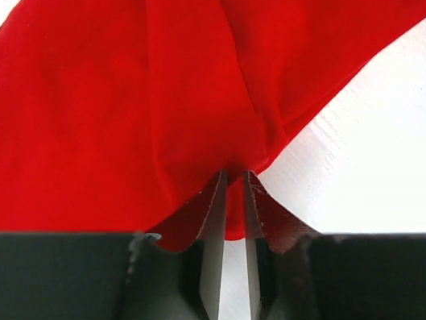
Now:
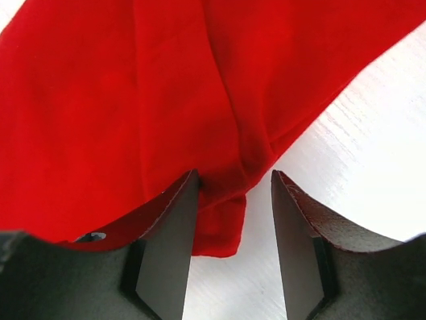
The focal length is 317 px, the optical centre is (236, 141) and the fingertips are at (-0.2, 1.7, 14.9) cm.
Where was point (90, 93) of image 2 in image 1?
[100, 74]
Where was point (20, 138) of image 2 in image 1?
[27, 120]
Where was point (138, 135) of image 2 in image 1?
[149, 118]
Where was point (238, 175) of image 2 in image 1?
[253, 158]
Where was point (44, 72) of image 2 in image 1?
[55, 51]
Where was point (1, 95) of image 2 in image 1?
[9, 75]
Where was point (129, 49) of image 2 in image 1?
[141, 29]
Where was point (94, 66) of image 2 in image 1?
[105, 46]
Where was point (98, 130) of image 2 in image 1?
[108, 113]
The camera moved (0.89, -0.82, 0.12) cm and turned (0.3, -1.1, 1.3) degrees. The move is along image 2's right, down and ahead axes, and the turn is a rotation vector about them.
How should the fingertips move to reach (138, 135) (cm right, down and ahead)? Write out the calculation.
In image 1: (149, 118)
Lens distortion: small
Corrected for the turn = (149, 118) rotated by (-0.3, 1.1, -1.3) degrees = (155, 122)
Shift in x = 155 − 138 = 17 px
Pixels from centre = 155 − 236 = -81 px
Depth = (focal length × move right − pixels from centre × move ahead) ÷ shift = (317 × 0.89 − (-81) × 0.12) ÷ 17 = (282.13 − (-9.72)) ÷ 17 = 291.85 ÷ 17 = 17.2 cm
Right of the camera = (x − centre x) × depth ÷ focal length = (138 − 236) × 17.2 ÷ 317 = -5.3 cm
Down from the camera = (y − centre y) × depth ÷ focal length = (135 − 141) × 17.2 ÷ 317 = -0.3 cm
Offset = (right, down, depth) − fingertips = (-5.3, -0.3, 17.2) − (-0.2, 1.7, 14.9) = (-5.1, -2.0, 2.3) cm
If I closed now, would that point be between the fingertips? no
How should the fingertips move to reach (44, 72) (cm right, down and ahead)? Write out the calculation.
In image 1: (55, 51)
Lens distortion: small
Corrected for the turn = (55, 51) rotated by (-0.3, 1.1, -1.3) degrees = (61, 58)
Shift in x = 61 − 44 = 17 px
Pixels from centre = 61 − 236 = -175 px
Depth = (focal length × move right − pixels from centre × move ahead) ÷ shift = (317 × 0.89 − (-175) × 0.12) ÷ 17 = (282.13 − (-21)) ÷ 17 = 303.13 ÷ 17 = 17.8 cm
Right of the camera = (x − centre x) × depth ÷ focal length = (44 − 236) × 17.8 ÷ 317 = -10.8 cm
Down from the camera = (y − centre y) × depth ÷ focal length = (72 − 141) × 17.8 ÷ 317 = -3.9 cm
Offset = (right, down, depth) − fingertips = (-10.8, -3.9, 17.8) − (-0.2, 1.7, 14.9) = (-10.6, -5.6, 2.9) cm
If I closed now, would that point be between the fingertips? no
